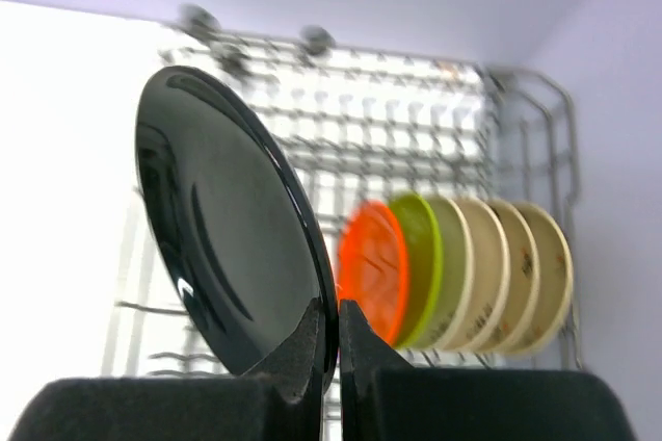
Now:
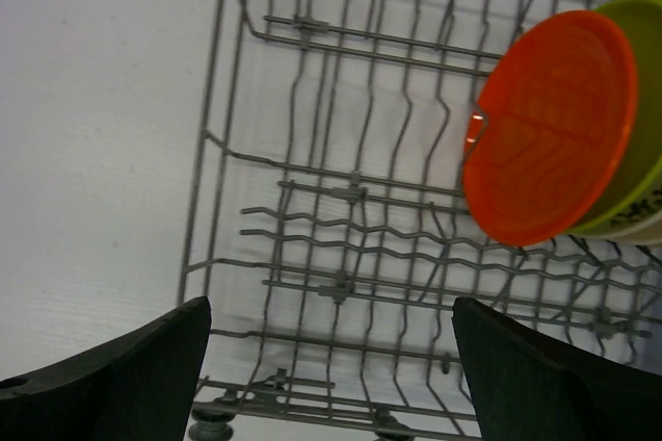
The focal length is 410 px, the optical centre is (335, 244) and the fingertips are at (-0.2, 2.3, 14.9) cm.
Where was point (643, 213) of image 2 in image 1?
[440, 333]
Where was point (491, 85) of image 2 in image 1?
[348, 241]
